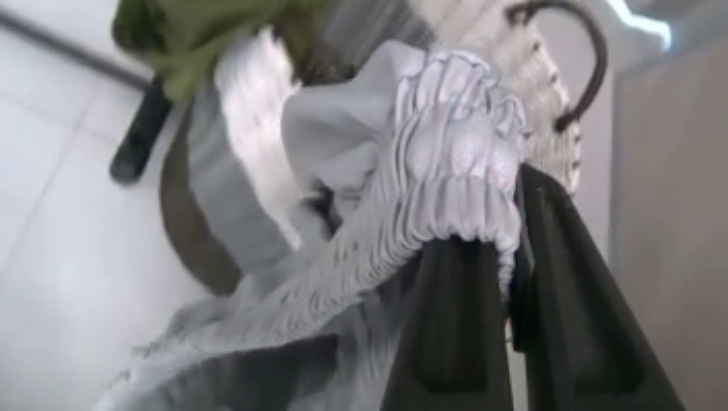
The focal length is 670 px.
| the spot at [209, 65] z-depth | 59.6 centimeters |
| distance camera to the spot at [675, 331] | 112.8 centimeters |
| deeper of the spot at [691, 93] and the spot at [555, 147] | The spot at [691, 93] |
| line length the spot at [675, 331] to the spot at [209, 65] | 93.0 centimeters |
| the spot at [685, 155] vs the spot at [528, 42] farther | The spot at [685, 155] |
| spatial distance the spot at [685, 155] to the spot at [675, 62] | 23.9 centimeters |
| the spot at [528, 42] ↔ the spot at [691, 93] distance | 76.5 centimeters |
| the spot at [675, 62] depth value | 135.9 centimeters |
